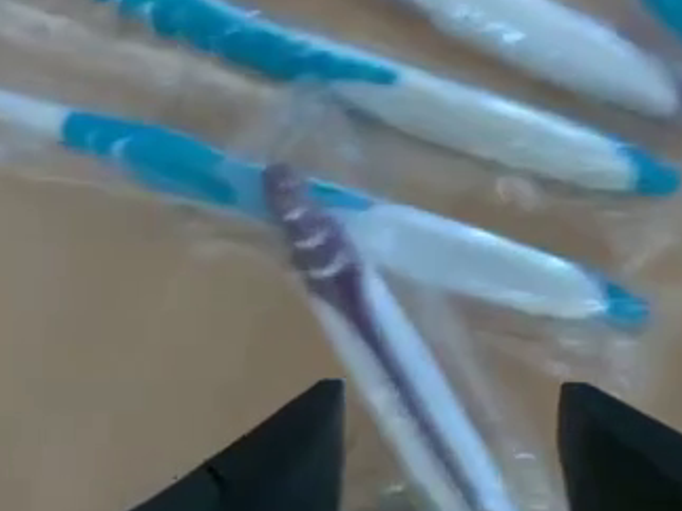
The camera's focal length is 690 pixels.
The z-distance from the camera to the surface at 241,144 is 13 centimetres.
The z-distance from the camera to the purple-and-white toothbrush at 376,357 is 12 centimetres.
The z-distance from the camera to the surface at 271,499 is 7 centimetres.
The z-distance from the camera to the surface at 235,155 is 13 centimetres.
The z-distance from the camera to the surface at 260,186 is 13 centimetres.
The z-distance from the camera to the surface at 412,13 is 13 centimetres.
